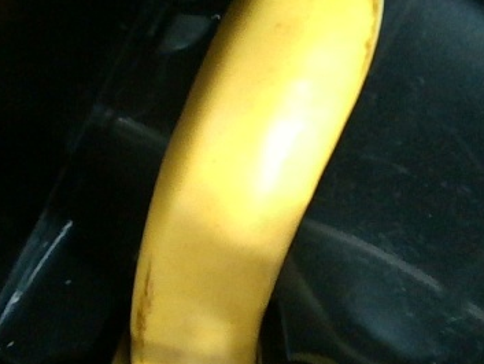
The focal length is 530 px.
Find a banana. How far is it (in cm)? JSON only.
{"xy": [281, 77], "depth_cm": 10.9}
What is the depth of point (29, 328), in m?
0.212
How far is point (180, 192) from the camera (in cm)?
11.8
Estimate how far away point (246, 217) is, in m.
0.117
